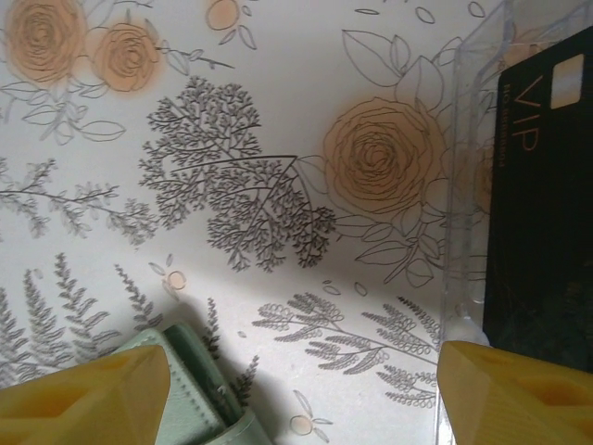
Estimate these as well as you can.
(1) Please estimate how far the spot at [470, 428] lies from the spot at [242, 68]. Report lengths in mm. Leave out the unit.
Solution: 129
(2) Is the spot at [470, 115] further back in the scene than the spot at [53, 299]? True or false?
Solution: false
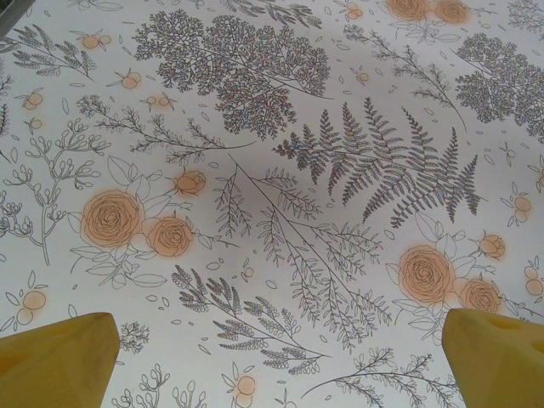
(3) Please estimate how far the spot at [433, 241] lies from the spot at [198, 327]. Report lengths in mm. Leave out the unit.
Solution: 171
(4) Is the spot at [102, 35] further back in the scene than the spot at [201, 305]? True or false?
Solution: true
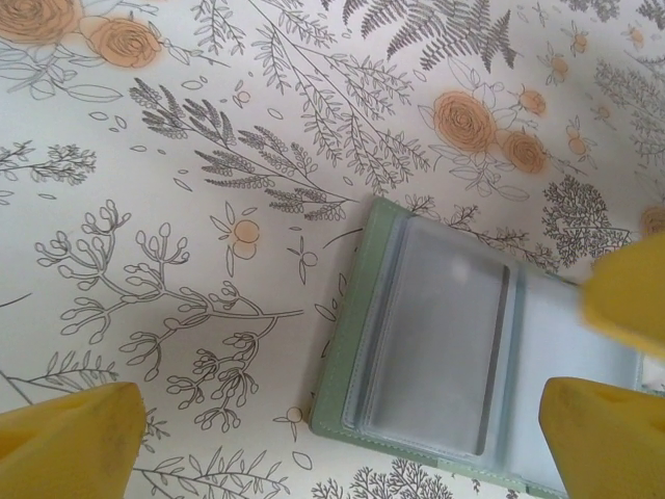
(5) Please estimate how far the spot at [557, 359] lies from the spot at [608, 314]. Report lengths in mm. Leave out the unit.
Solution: 114
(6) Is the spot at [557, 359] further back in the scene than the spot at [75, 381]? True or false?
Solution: true
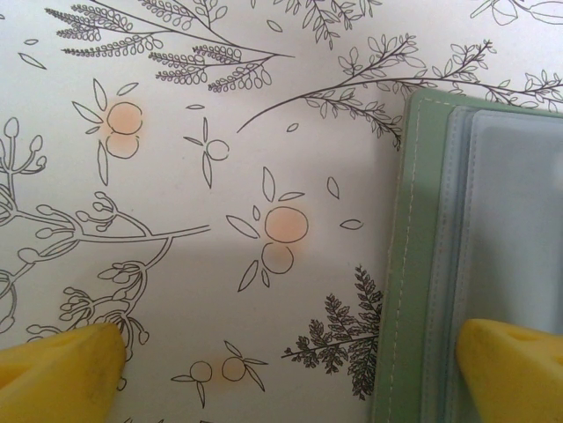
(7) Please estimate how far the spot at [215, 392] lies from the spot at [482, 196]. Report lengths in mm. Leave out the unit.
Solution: 92
